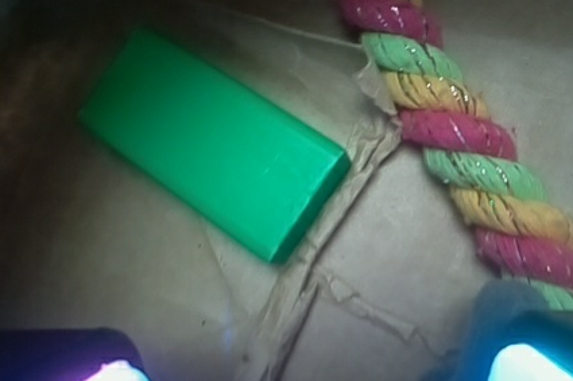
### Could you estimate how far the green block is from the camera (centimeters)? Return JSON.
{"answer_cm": 9.8}

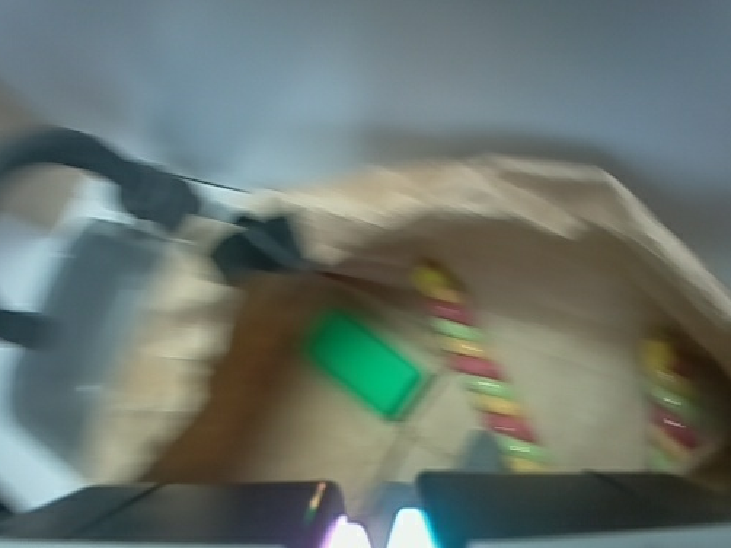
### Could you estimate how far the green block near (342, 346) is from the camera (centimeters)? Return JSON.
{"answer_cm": 24.7}

